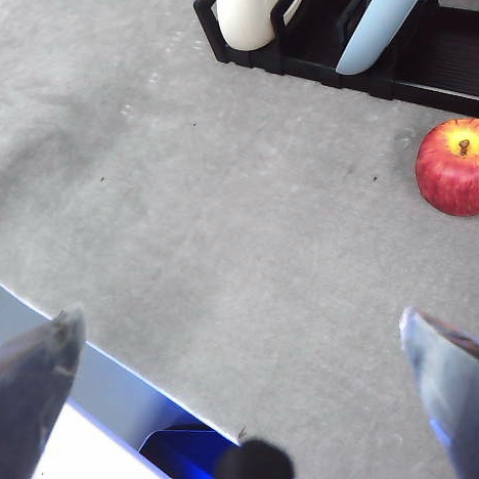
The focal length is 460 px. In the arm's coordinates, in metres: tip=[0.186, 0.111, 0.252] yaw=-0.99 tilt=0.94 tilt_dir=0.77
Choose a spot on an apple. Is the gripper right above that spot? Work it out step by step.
Apple: at (466, 157)
Going straight down, the gripper lands at: (328, 439)
Gap right in the picture: about 0.122 m
Gap up in the picture: about 0.178 m
Picture right, in the arm's axes = (cos(yaw), sin(yaw)) = (cos(-0.99), sin(-0.99)) = (0.549, -0.836)
Picture up, in the arm's axes = (-sin(yaw), cos(yaw)) = (0.836, 0.549)
Move = gap right * picture right + gap up * picture up = 0.122 * (0.549, -0.836) + 0.178 * (0.836, 0.549) = (0.216, -0.004) m
New position = tip + move = (0.186, 0.111) + (0.216, -0.004) = (0.402, 0.107) m
Distance to move = sqrt(0.216^2 + (-0.004)^2) = 0.216 m
Lined up (within 0.02 m)? 0.216 >= 0.02, so no
